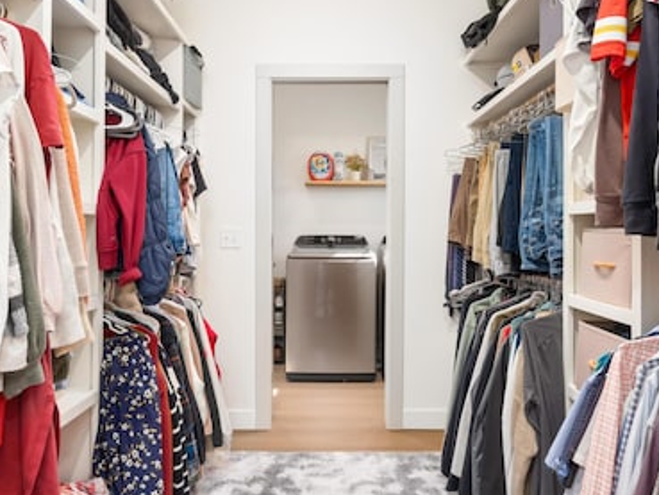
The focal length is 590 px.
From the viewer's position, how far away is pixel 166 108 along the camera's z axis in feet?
8.82

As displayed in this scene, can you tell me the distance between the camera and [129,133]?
6.30 feet

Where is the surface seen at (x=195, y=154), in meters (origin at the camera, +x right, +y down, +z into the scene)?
(-0.58, -0.41, 2.56)

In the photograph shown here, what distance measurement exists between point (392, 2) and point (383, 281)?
2.17 metres

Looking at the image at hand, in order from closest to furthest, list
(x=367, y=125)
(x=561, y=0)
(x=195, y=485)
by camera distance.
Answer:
(x=561, y=0)
(x=195, y=485)
(x=367, y=125)

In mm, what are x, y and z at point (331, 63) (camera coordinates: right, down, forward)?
(10, -973, 3088)

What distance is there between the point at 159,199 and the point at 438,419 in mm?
1967

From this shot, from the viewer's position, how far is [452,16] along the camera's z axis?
3.08m

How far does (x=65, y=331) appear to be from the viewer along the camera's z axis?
4.30 feet

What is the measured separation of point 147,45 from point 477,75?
1.67 m

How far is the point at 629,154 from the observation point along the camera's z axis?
1056 millimetres

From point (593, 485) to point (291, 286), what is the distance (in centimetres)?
308

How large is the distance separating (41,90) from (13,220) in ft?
1.05

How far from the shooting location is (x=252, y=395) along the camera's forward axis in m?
3.15

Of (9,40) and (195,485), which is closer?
(9,40)

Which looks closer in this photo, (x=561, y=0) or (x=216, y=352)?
(x=561, y=0)

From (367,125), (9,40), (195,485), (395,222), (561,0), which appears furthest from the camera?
(367,125)

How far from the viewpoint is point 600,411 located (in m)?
1.25

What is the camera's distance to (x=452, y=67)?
309 cm

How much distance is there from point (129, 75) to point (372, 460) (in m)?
1.95

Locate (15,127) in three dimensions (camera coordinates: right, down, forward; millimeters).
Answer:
(-632, -241, 1179)

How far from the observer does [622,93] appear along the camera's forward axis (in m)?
1.21

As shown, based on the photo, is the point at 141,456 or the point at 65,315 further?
the point at 141,456
